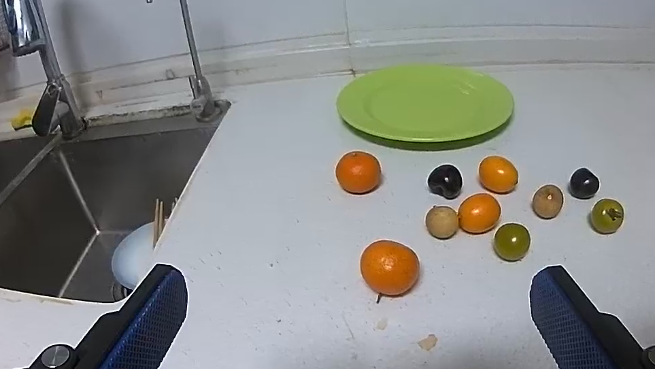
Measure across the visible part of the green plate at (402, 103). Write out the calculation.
Real size ~ 21.5 cm
Edges: (337, 104), (513, 104)
Size in the image = 513 - 337 = 176 px
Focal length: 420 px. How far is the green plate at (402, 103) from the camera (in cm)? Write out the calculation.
Distance = focal length * real size / size in the image = 420 * 21.5 / 176 = 51.3 cm
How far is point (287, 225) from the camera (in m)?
0.353
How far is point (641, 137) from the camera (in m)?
0.424
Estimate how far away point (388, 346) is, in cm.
24.2
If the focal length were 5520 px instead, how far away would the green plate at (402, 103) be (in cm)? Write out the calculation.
Distance = focal length * real size / size in the image = 5520 * 21.5 / 176 = 674.3 cm
